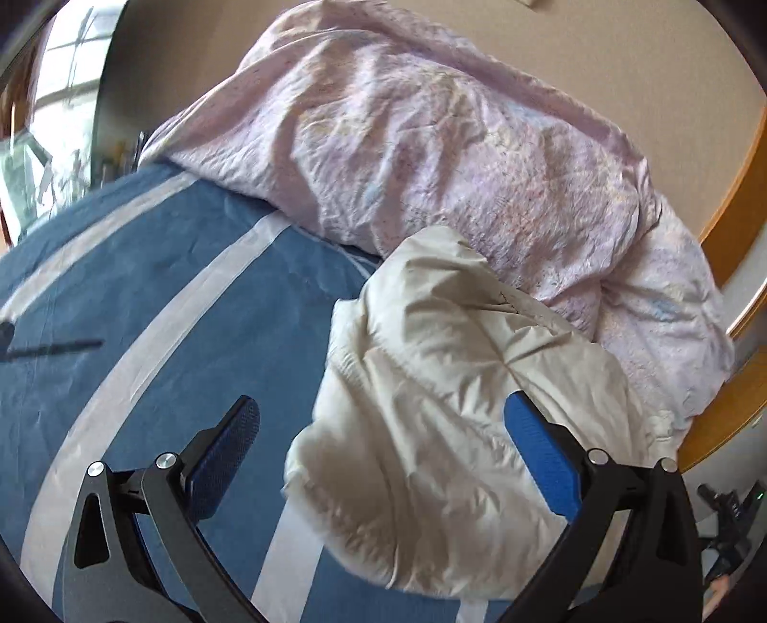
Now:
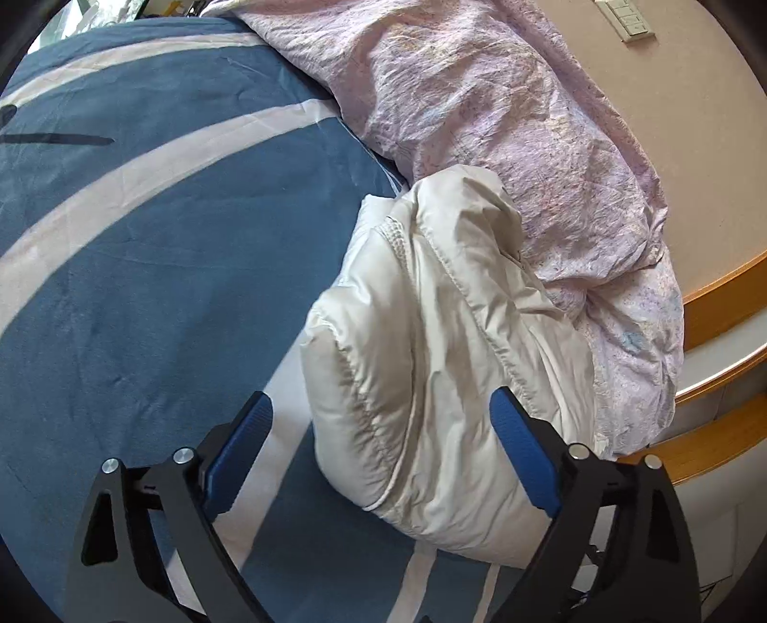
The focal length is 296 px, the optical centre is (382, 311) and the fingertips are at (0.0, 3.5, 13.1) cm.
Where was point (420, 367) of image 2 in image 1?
[394, 474]
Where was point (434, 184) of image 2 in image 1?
[379, 283]
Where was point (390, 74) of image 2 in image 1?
[316, 168]
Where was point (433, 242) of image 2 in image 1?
[389, 348]
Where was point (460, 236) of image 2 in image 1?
[408, 336]
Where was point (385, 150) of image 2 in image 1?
[345, 240]
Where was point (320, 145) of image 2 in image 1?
[280, 268]
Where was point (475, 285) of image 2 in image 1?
[437, 377]
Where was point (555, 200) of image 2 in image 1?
[526, 218]
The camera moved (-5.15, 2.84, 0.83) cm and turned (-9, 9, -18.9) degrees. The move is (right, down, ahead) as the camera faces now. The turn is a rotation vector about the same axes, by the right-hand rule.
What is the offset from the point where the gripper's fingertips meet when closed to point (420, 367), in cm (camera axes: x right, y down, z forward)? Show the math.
Same point in image 1: (394, 474)
Lens distortion: large, but it has little effect on this depth
Corrected for the turn = (394, 474) rotated by (9, -9, 18.9) degrees = (305, 409)
Shift in x = 305 - 420 = -115 px
Pixels from centre = 305 - 382 = -77 px
Depth = (focal length * move right - pixels from centre * move ahead) / shift = (296 * (-5.15) - (-77) * 0.83) / (-115) = (-1524.4 - (-63.91)) / (-115) = -1460.49 / (-115) = 12.7 cm
Right of the camera = (x - centre x) * depth / focal length = (420 - 382) * 12.7 / 296 = 1.6 cm
Down from the camera = (y - centre y) * depth / focal length = (367 - 311) * 12.7 / 296 = 2.4 cm
From the fingertips = (right, down, depth) - fingertips = (1.6, 2.4, 12.7) - (0.0, 3.5, 13.1) = (1.6, -1.1, -0.4) cm
Would the fingertips close on that exact spot? maybe
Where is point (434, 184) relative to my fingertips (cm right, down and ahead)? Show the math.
Same point in image 1: (379, 283)
Lens distortion: small
Corrected for the turn = (379, 283) rotated by (9, -9, 18.9) degrees = (350, 228)
Shift in x = 350 - 434 = -84 px
Pixels from centre = 350 - 382 = -32 px
Depth = (focal length * move right - pixels from centre * move ahead) / shift = (296 * (-5.15) - (-32) * 0.83) / (-84) = (-1524.4 - (-26.56)) / (-84) = -1497.84 / (-84) = 17.8 cm
Right of the camera ≈ 3.3 cm
Down from the camera ≈ -8.2 cm
From the fingertips = (right, down, depth) - fingertips = (3.3, -8.2, 17.8) - (0.0, 3.5, 13.1) = (3.3, -11.7, 4.7) cm
Would the fingertips close on that exact spot? no
